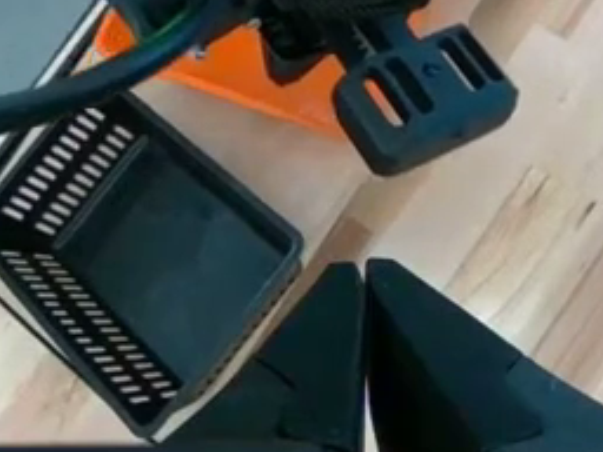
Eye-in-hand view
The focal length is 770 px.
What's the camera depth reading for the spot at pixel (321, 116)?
That's 0.405 m.
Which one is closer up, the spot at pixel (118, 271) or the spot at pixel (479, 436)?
It's the spot at pixel (479, 436).
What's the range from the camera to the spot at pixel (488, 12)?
Estimated at 0.439 m.
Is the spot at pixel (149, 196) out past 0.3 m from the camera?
Yep
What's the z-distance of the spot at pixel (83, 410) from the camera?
Close to 0.463 m.
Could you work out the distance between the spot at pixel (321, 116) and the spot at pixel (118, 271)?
Around 0.144 m.
